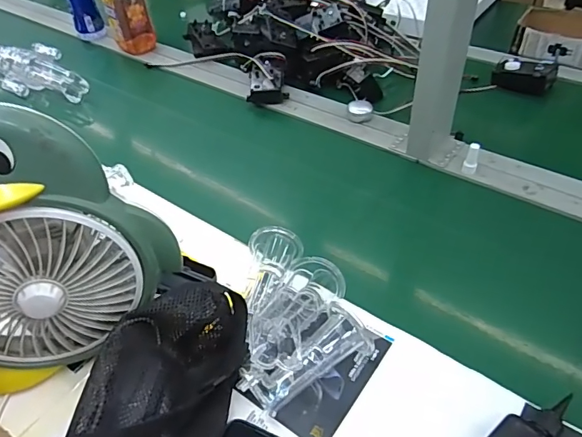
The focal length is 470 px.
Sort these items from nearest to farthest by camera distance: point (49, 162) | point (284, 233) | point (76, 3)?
point (49, 162), point (284, 233), point (76, 3)

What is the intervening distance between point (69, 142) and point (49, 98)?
74.3 centimetres

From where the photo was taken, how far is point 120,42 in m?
1.080

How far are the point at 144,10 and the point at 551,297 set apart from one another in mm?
974

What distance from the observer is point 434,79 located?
0.669 m

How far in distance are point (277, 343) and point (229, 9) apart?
90.7 cm

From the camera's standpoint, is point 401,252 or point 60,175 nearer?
point 60,175

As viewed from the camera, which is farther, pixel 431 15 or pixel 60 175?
pixel 431 15

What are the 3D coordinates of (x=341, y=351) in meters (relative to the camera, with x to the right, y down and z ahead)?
(0.052, 0.138, 0.484)

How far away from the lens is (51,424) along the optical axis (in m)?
0.482

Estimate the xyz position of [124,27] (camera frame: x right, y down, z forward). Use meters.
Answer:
(-0.375, -0.429, 1.044)

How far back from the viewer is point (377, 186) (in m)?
0.908

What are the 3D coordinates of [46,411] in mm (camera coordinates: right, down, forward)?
(-260, 205, 492)

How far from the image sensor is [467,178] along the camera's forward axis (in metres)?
0.735

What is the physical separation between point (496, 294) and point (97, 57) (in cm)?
111.8

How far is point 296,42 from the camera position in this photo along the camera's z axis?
36.52 inches

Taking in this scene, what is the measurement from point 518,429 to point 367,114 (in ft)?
1.849

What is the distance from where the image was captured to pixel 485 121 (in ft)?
4.670

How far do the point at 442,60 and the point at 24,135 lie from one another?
52.3 centimetres

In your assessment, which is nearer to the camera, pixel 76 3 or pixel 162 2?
pixel 76 3

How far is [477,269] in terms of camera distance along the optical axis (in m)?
0.766

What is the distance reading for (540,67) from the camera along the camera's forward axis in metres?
0.895

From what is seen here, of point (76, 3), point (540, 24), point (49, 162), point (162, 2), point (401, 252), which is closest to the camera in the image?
point (49, 162)
